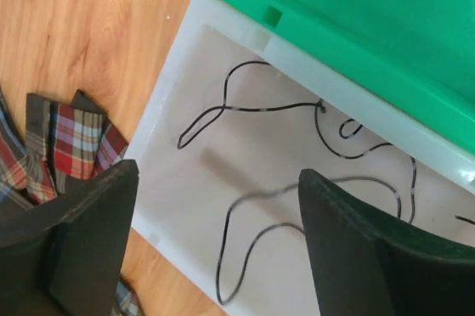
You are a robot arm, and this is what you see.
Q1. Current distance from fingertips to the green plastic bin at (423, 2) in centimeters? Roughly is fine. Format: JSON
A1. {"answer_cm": 13}

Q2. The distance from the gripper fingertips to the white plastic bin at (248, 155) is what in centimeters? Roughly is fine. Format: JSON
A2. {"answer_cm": 9}

